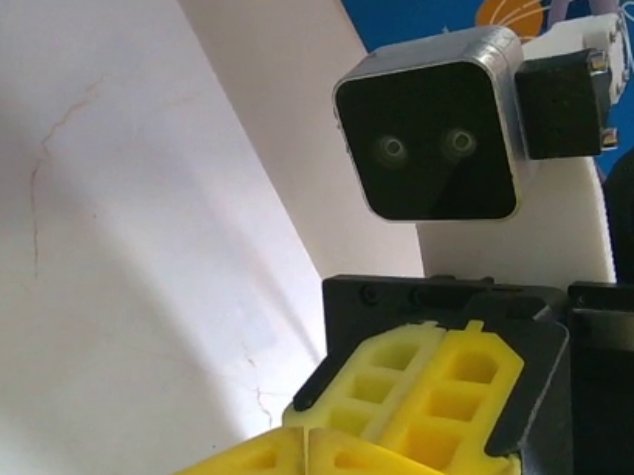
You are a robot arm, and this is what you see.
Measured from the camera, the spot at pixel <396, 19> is 621 millimetres away.
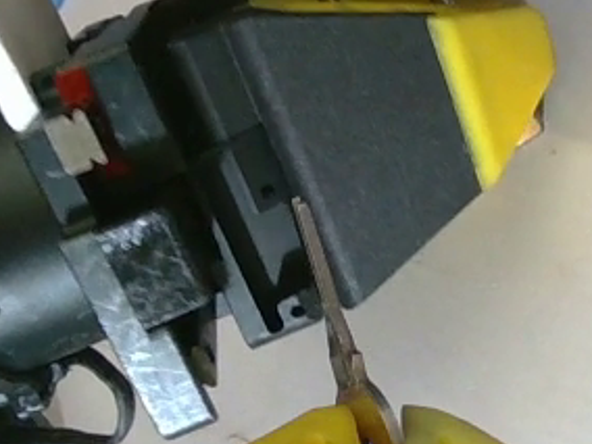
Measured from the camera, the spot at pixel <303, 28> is 143 millimetres away.
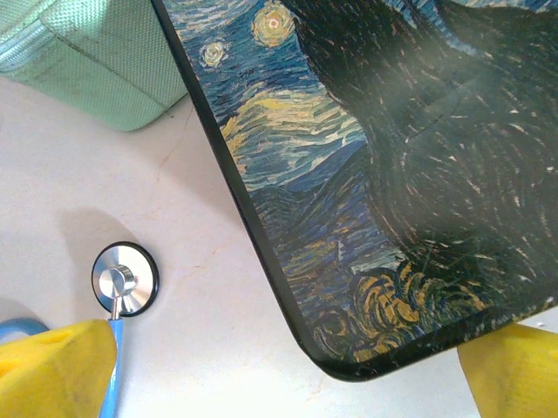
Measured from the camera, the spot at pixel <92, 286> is 212 millimetres away.
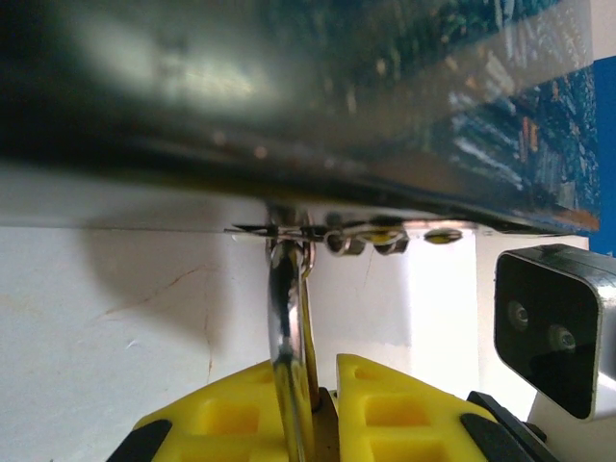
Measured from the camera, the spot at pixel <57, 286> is 95 millimetres away.
